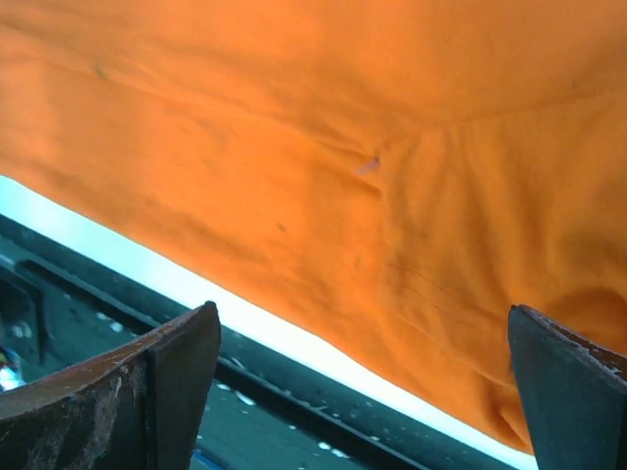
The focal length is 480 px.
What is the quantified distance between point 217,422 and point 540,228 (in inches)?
9.20

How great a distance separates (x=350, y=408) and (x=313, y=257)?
0.264 feet

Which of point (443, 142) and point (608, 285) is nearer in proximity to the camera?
point (608, 285)

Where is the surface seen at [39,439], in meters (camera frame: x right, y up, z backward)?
(-0.038, -0.029, -0.072)

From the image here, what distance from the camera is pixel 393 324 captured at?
20.9 centimetres

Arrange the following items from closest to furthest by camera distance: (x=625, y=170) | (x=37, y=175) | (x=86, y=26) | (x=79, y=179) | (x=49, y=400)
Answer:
(x=49, y=400)
(x=625, y=170)
(x=86, y=26)
(x=79, y=179)
(x=37, y=175)

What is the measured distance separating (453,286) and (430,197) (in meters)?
0.037

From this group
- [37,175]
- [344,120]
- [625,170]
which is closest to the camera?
[625,170]

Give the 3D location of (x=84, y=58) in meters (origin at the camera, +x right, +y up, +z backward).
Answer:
(-0.137, 0.107, -0.313)

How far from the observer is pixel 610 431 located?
7.9cm

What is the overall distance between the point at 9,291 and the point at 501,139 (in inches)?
16.65

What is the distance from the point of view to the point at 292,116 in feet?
0.726

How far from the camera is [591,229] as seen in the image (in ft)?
0.494

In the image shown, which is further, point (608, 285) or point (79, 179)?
point (79, 179)

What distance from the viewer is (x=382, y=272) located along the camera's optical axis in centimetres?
20.7

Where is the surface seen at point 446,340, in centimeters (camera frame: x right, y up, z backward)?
(5.5, -4.3, -19.3)

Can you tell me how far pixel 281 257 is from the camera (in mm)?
243

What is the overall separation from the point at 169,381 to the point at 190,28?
0.639ft

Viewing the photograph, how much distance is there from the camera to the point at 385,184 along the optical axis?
19.8 cm

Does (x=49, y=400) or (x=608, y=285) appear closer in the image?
(x=49, y=400)

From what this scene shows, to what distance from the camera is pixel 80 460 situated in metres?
0.081

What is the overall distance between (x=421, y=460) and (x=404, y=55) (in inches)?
7.20

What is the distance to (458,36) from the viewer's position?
168mm
